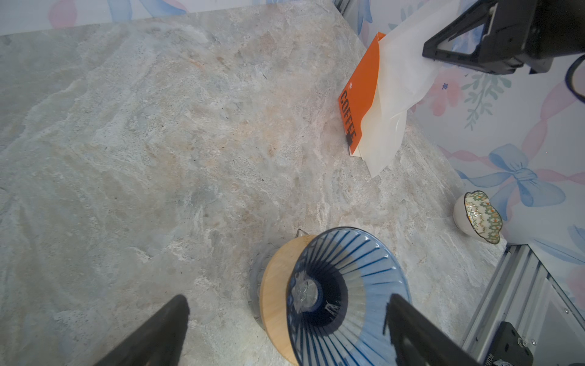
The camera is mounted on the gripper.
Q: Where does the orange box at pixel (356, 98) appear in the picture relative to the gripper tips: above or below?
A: Above.
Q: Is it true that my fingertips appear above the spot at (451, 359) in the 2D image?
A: Yes.
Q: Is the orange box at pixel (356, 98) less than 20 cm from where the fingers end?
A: No.
